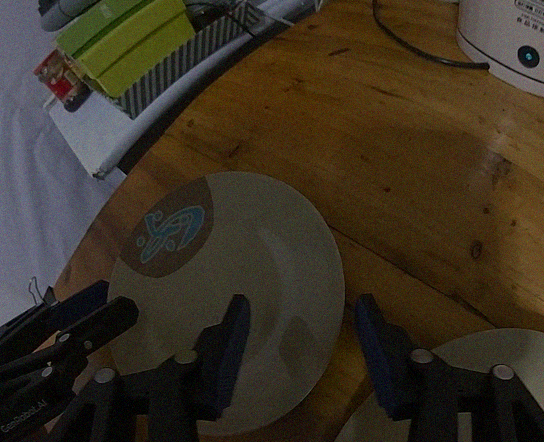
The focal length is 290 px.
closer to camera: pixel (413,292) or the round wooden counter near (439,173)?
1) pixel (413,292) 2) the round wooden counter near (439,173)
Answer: 1
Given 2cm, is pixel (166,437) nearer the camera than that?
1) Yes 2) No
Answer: 2
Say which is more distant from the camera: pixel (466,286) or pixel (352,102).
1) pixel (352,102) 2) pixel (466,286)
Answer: 1
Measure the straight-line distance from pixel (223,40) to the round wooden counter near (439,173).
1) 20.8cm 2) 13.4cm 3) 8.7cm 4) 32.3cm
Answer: 4
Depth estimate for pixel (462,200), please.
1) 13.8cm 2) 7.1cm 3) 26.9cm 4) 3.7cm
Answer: 1
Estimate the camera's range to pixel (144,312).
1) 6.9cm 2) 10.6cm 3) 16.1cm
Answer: 3
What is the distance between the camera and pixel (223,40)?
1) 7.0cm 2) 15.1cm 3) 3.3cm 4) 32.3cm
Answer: 4
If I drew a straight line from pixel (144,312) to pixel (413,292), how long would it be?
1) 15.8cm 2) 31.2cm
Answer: 1
